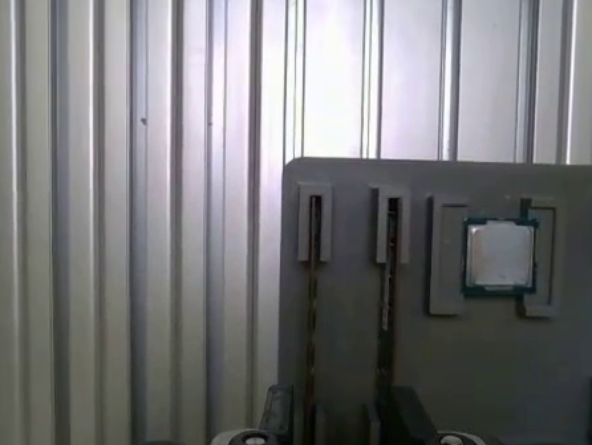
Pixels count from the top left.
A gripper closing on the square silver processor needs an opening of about 1.3 inches.
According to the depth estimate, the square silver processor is 9.8 inches from the camera.
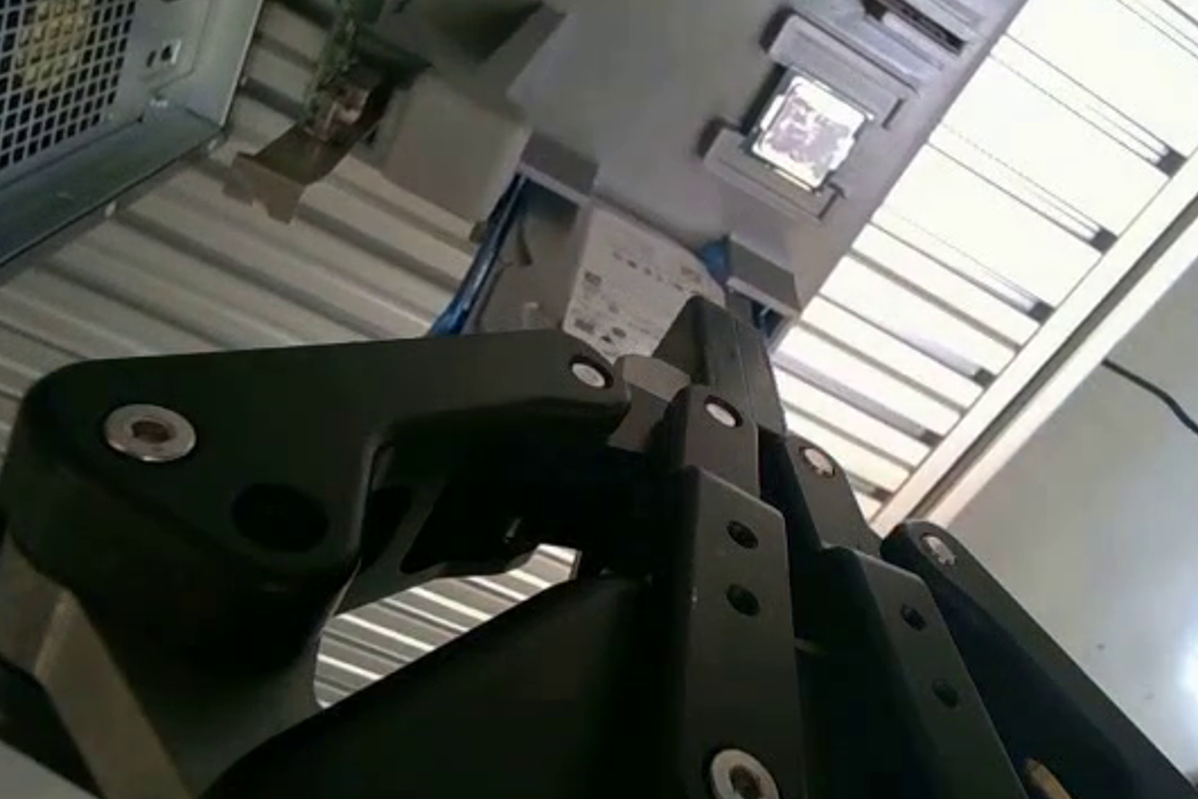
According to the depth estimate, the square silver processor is 13.1 inches from the camera.
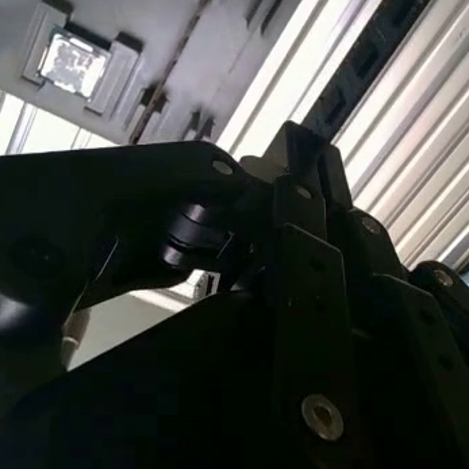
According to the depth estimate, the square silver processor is 13.1 inches from the camera.
